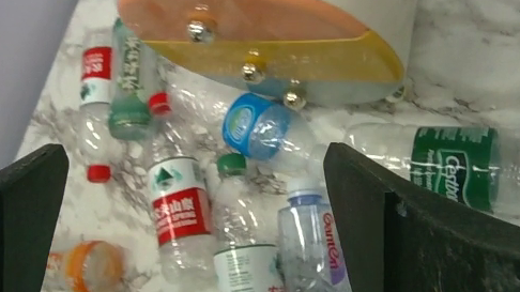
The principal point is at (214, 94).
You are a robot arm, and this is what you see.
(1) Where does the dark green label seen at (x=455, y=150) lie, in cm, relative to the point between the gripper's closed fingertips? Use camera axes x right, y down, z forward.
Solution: (19.0, 2.4, 20.1)
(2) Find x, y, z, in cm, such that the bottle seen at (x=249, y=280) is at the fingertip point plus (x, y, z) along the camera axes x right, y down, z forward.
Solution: (3.9, 15.1, 27.0)
